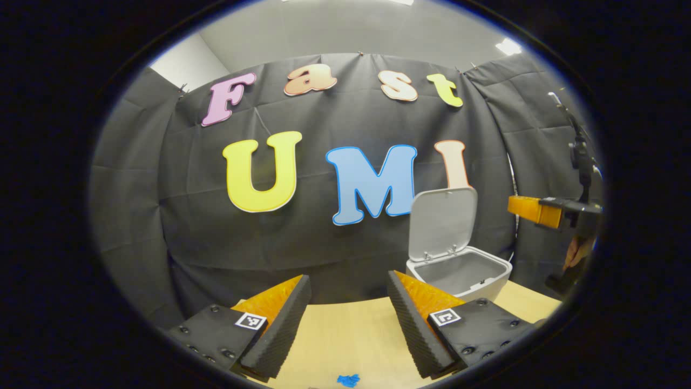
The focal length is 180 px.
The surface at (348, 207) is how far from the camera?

657mm

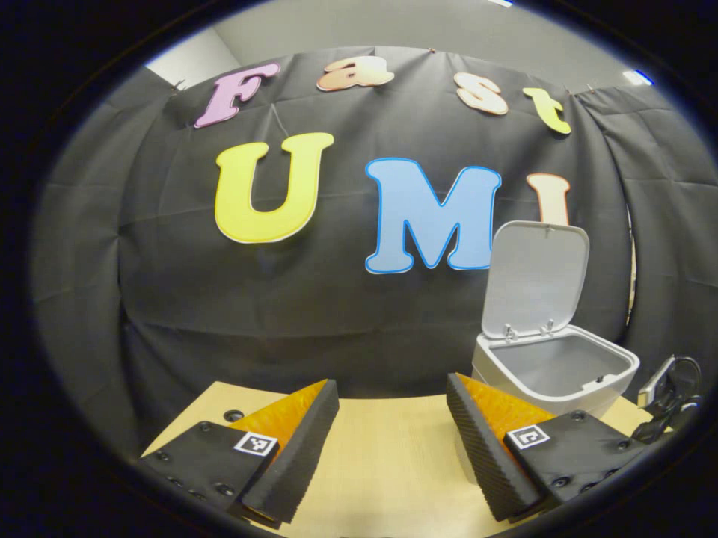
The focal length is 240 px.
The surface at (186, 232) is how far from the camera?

578mm

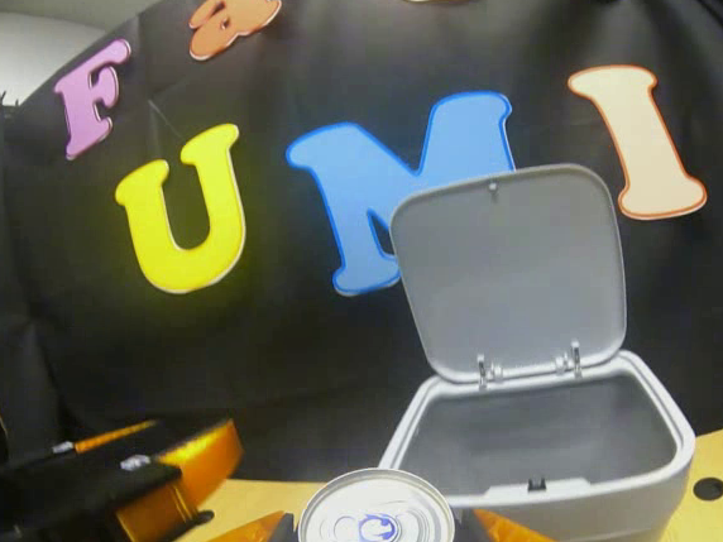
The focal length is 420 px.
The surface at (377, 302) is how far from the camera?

616mm

